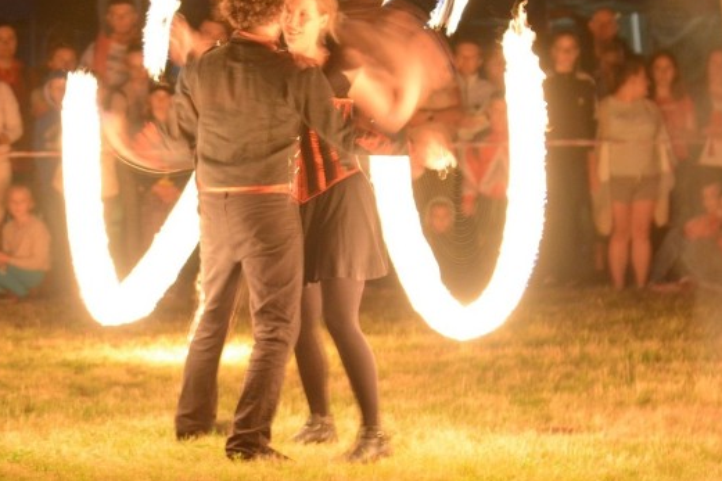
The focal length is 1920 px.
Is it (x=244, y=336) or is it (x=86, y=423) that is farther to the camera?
(x=244, y=336)

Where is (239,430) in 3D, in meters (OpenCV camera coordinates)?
(-0.51, 0.79, 7.97)

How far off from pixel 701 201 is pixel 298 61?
7405 millimetres

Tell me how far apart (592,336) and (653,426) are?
309cm

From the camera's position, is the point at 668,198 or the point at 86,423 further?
the point at 668,198

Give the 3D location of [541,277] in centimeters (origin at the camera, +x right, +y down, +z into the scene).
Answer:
(138, 29, 1475)

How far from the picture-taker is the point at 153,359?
1110 centimetres

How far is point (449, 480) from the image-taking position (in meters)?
7.59

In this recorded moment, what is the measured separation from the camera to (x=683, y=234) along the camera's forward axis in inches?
572

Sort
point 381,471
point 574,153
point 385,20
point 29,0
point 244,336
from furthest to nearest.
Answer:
point 29,0, point 574,153, point 244,336, point 385,20, point 381,471

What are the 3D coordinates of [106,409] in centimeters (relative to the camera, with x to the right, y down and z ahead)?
(-123, 82, 930)

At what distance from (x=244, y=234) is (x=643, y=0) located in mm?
12290

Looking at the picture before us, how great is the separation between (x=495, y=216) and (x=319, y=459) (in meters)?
6.59

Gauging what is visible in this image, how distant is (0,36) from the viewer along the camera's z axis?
14729 mm

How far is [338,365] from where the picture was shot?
35.6 ft

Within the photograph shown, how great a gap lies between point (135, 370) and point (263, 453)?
286 centimetres

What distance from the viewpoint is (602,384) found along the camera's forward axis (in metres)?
10.00

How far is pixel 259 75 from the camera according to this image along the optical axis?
7.75 meters

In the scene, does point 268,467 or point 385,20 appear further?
point 385,20

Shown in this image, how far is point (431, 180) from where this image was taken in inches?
566

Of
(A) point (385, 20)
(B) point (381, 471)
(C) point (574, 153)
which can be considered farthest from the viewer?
(C) point (574, 153)

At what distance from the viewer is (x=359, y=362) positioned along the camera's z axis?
26.6ft

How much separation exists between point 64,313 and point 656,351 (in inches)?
168
